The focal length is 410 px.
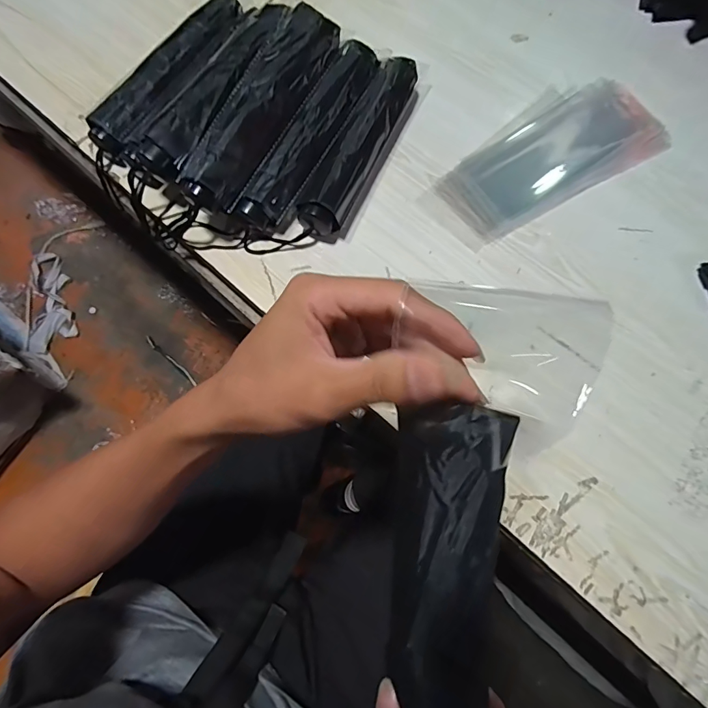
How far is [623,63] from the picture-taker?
1.749ft

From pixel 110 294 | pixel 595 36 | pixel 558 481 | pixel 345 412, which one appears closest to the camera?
pixel 345 412

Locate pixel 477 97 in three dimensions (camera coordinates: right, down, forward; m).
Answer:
(0.153, -0.320, 0.513)

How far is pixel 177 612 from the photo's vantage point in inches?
15.21

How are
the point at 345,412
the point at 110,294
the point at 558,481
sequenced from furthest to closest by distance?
the point at 110,294 > the point at 558,481 > the point at 345,412

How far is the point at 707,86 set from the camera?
531 millimetres

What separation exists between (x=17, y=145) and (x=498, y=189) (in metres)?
1.565

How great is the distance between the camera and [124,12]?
531 mm

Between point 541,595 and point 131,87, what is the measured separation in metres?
1.249

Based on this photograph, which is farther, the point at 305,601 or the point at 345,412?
the point at 305,601

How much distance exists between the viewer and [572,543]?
38.4 centimetres

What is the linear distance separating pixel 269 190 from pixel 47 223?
48.15 inches

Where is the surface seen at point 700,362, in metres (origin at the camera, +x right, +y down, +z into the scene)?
(0.357, 0.009, 0.439)

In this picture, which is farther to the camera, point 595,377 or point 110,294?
point 110,294

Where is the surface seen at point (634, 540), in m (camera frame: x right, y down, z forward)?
(0.256, 0.171, 0.388)

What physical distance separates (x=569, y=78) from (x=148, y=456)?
633mm

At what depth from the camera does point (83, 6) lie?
20.60 inches

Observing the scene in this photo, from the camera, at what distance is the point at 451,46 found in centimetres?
53.2

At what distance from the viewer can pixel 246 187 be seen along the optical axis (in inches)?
16.31

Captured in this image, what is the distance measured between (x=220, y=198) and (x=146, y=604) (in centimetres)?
40.3

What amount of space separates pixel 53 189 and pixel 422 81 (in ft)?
4.266

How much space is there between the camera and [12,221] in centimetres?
122.2
